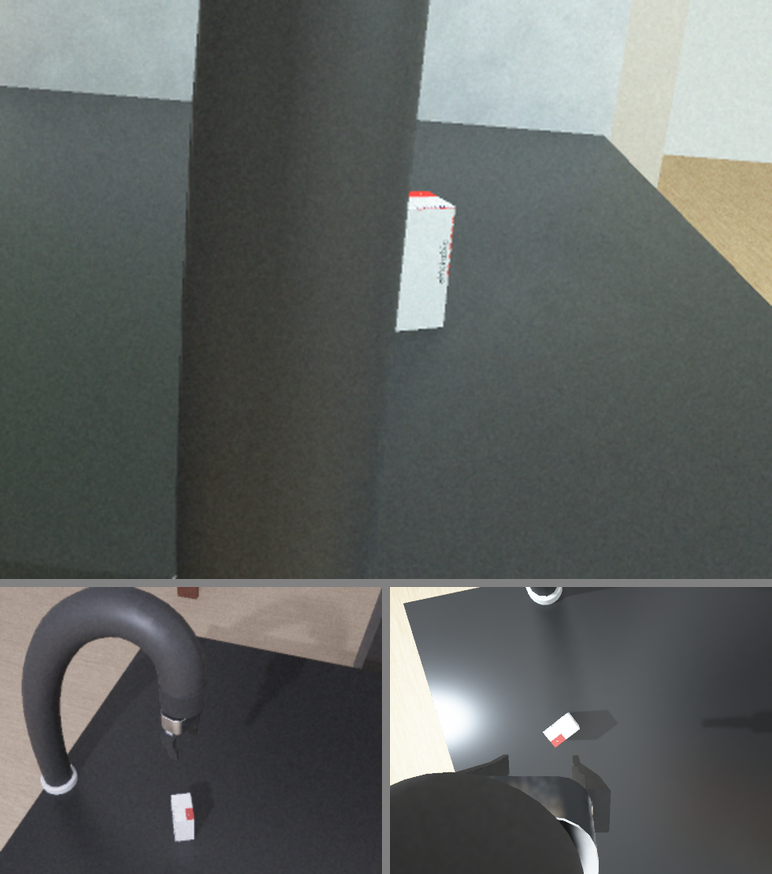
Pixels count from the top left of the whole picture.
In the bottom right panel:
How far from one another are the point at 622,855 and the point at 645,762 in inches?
11.57

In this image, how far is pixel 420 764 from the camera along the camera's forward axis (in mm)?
1115

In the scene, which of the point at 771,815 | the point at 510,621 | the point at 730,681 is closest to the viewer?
the point at 510,621

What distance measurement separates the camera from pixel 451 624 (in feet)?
1.446

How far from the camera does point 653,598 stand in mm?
450

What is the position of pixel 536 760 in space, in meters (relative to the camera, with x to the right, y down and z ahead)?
(-0.124, 0.086, 0.488)

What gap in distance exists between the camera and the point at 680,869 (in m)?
0.542

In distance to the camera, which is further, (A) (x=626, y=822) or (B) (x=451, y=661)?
(A) (x=626, y=822)

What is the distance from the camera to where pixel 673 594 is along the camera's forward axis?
17.75 inches

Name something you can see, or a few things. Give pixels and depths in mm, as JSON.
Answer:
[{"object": "box", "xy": [561, 729], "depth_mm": 386}]

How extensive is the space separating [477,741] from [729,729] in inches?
27.57

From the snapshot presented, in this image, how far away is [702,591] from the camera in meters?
0.453

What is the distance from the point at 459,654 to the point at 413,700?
3.121 feet

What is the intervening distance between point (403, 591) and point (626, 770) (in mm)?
1544

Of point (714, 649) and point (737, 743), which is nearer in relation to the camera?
point (714, 649)

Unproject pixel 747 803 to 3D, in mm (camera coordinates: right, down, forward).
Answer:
(492, 217, 523)

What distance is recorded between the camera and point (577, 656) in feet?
1.508

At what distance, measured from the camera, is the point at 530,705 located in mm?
470
